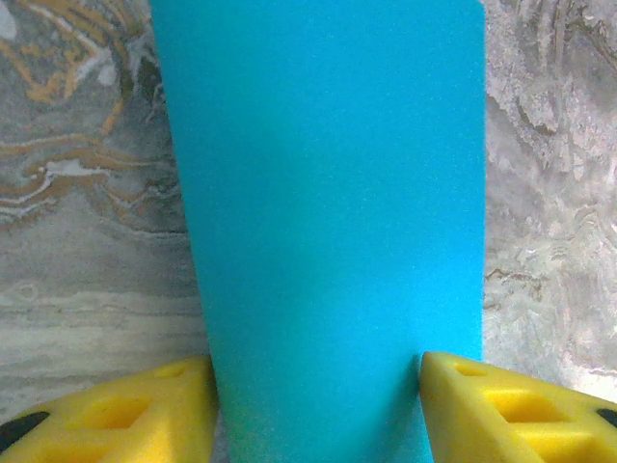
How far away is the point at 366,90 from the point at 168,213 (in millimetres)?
55

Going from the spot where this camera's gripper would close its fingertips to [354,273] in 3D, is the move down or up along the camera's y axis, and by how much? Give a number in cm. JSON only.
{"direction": "up", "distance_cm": 2.7}

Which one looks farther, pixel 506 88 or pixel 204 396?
pixel 506 88

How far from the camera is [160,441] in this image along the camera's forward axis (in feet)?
0.200

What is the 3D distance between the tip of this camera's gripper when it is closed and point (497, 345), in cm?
12.9

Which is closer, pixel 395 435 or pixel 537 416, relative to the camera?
pixel 537 416

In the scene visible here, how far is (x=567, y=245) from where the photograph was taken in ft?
0.695

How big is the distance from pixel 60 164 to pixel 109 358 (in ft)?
0.151

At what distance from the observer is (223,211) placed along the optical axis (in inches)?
2.83

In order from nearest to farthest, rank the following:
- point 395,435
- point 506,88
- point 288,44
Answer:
point 288,44
point 395,435
point 506,88

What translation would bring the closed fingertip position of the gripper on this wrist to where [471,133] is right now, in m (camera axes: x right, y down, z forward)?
(0.041, -0.061, 0.007)

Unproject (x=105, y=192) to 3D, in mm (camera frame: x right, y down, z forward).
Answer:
(-47, -9, 85)

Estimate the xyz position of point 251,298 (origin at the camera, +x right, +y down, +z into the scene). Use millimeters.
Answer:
(-12, 13, 75)

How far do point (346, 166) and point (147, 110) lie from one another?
1.95 inches

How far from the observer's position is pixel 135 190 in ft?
0.289

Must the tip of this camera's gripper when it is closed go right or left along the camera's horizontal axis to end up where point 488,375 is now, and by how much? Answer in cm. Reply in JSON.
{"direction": "right", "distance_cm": 3.4}

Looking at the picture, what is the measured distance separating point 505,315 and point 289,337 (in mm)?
148

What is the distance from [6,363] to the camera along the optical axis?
79 millimetres

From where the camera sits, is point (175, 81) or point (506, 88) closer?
point (175, 81)

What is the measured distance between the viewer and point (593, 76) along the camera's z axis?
20.4cm

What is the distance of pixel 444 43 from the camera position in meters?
0.086

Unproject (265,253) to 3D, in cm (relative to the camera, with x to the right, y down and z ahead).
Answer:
(-0.9, 0.4, 7.3)

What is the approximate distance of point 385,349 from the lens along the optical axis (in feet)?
0.279

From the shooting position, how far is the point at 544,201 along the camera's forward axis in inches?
7.55

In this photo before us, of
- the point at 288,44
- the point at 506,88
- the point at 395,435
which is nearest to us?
the point at 288,44

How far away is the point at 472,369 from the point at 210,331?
5.7cm

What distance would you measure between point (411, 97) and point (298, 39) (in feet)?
0.095
